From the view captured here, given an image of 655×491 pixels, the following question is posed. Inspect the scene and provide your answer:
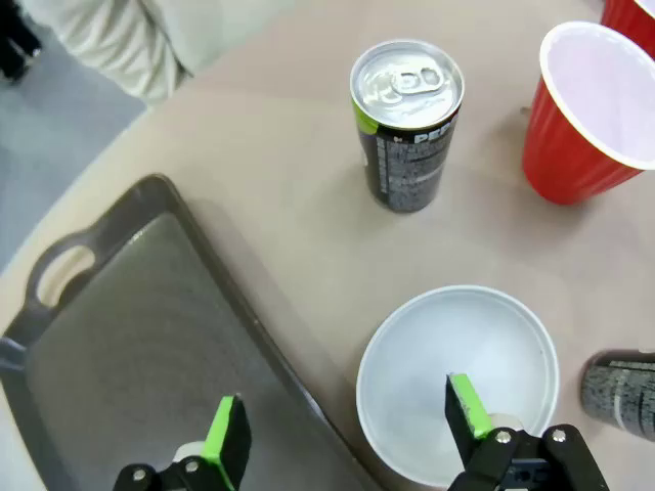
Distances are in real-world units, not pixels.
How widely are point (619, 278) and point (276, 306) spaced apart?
0.913 feet

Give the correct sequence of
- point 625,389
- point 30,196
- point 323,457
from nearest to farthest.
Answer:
point 625,389, point 323,457, point 30,196

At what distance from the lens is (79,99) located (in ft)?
4.308

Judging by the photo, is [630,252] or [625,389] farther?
[630,252]

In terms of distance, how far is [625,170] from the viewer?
5.79 inches

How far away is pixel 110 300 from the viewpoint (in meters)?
0.253

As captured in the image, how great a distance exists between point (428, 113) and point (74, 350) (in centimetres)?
29.6

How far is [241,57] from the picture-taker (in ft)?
0.945

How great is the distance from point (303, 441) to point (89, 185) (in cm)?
26.8

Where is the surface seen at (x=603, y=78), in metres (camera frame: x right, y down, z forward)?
(0.177, -0.109, 0.163)

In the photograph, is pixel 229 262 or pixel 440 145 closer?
pixel 440 145

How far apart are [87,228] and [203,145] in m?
0.118

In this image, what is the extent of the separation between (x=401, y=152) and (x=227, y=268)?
143 millimetres

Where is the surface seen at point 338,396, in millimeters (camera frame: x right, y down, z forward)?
(12, 94, 231)

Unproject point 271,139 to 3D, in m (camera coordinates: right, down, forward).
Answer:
(-0.036, -0.086, 0.270)

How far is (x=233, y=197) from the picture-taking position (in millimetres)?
263

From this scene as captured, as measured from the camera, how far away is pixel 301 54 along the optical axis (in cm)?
28.3

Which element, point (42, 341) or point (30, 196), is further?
point (30, 196)

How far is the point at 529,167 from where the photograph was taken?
0.239 metres

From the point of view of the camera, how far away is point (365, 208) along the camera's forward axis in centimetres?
25.4

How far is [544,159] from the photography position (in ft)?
0.675

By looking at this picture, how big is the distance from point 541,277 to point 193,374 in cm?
26.1

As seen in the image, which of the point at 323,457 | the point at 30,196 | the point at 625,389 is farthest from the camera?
the point at 30,196
